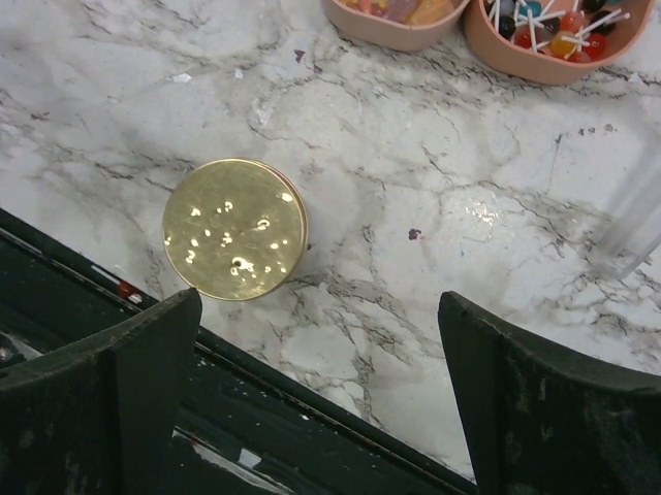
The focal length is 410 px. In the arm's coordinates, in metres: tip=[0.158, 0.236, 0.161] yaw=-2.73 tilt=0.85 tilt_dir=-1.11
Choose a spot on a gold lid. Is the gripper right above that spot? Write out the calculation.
Gold lid: at (234, 219)
Spot straight below the gripper: (337, 271)
Offset right in the picture: about -0.055 m
Offset up in the picture: about 0.036 m
Picture right, in the arm's axes = (cos(yaw), sin(yaw)) = (cos(-2.73), sin(-2.73)) = (-0.916, -0.400)
Picture up, in the arm's axes = (-sin(yaw), cos(yaw)) = (0.400, -0.916)
Move = offset right * picture right + offset up * picture up = -0.055 * (-0.916, -0.400) + 0.036 * (0.400, -0.916) = (0.065, -0.011) m
New position = tip + move = (0.158, 0.236) + (0.065, -0.011) = (0.223, 0.225) m
Distance to move = sqrt(0.065^2 + (-0.011)^2) = 0.066 m
Lined up (within 0.02 m)? 0.066 >= 0.02, so no
